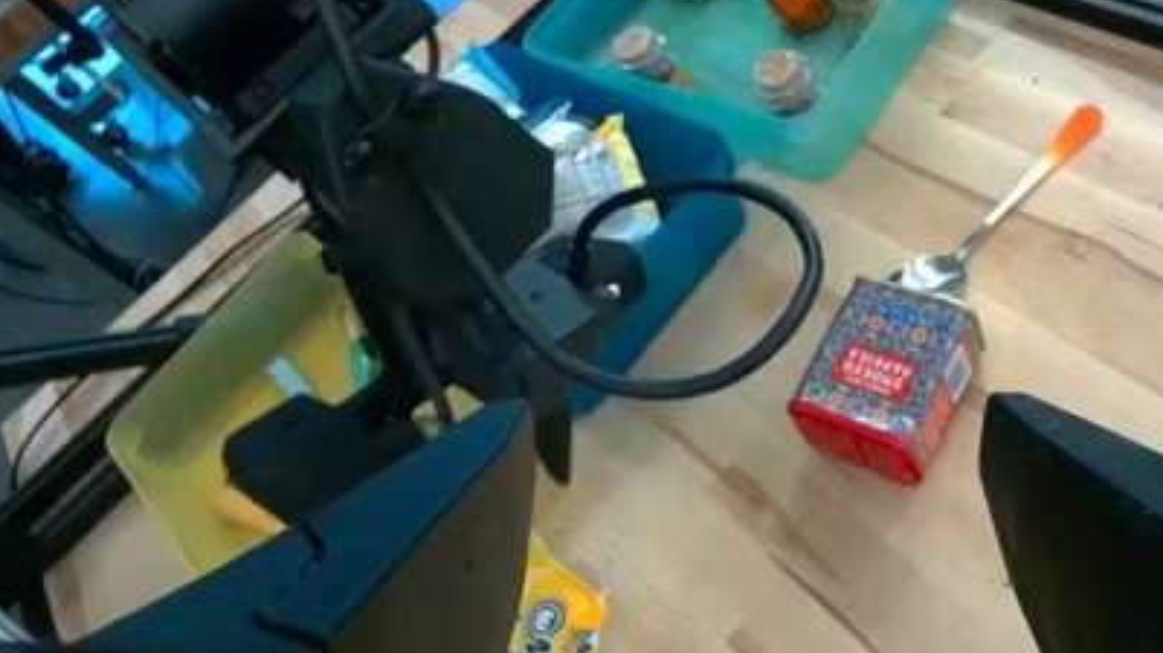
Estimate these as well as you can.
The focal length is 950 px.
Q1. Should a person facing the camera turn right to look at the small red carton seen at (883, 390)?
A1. No

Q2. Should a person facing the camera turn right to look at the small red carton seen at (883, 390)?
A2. No

